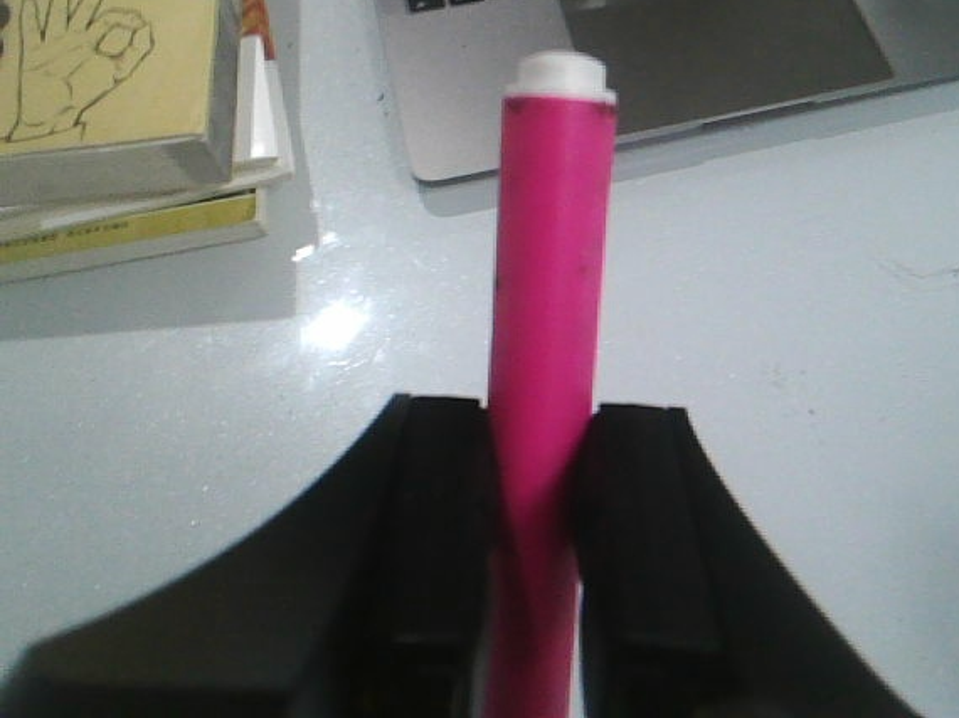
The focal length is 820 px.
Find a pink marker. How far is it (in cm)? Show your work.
Position in the image: (559, 116)
Edge pixels: (489, 383), (590, 388)
Size in the image = √((590 − 489)² + (388 − 383)²) = 101 px
Physical size ≈ 1.3 cm
Depth = focal length × physical size ÷ size in the image = 820 × 1.3 ÷ 101 = 10.6 cm
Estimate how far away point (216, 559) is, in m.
0.075
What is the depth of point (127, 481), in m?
0.297
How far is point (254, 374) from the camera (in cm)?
31.6
